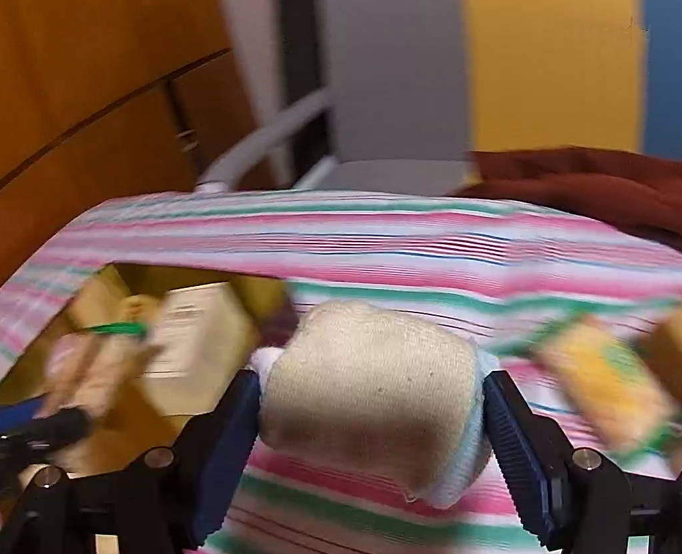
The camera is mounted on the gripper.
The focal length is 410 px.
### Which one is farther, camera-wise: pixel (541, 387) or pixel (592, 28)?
pixel (592, 28)

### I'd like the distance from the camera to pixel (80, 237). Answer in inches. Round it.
26 inches

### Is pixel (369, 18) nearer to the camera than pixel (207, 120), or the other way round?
pixel (369, 18)

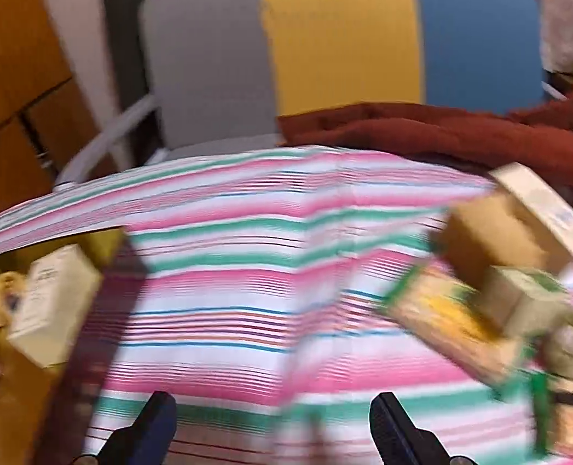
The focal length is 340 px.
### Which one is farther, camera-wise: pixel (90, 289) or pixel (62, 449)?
pixel (90, 289)

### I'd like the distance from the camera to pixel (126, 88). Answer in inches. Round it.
39 inches

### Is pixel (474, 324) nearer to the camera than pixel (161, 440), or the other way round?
pixel (161, 440)

